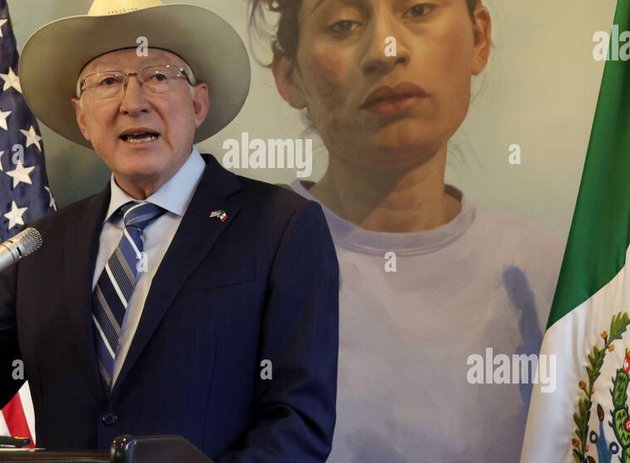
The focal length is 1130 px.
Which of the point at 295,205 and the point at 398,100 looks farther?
the point at 398,100

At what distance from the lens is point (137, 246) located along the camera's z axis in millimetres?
2303

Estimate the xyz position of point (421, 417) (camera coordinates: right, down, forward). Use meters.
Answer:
(0.25, 0.44, 2.70)

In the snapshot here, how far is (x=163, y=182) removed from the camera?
234cm

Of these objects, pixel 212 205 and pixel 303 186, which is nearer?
pixel 212 205

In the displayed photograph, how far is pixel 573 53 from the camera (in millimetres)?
2666

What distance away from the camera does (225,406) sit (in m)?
2.13

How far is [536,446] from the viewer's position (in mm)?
2457

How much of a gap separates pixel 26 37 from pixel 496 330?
1489 millimetres

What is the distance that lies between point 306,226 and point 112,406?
52cm

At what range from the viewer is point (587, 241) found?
8.22ft

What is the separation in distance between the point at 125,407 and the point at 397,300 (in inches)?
33.4

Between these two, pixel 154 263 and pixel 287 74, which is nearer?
pixel 154 263

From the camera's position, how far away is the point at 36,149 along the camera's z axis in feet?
9.60

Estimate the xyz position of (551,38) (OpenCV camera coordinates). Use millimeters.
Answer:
(559, -456, 2682)

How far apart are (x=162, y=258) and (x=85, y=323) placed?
20 cm

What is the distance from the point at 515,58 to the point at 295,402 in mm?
1096

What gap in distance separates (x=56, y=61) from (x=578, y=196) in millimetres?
1250

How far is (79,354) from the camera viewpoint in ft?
7.19

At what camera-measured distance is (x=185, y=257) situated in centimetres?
222

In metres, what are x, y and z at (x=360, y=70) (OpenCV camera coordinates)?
(0.11, -0.40, 2.78)
